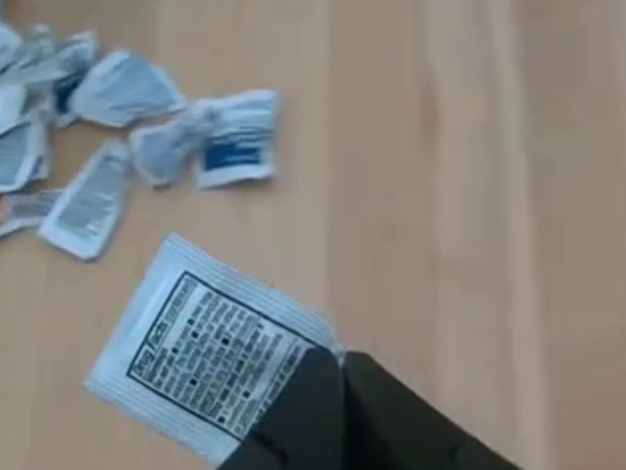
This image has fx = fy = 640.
### Gust hitting the thin packet at x=80, y=225 on its outward-facing side: would it move right or left in the photo?
right

### If I poke the thin packet at x=80, y=225 on its left side, will it slide toward the centre of the photo?
yes

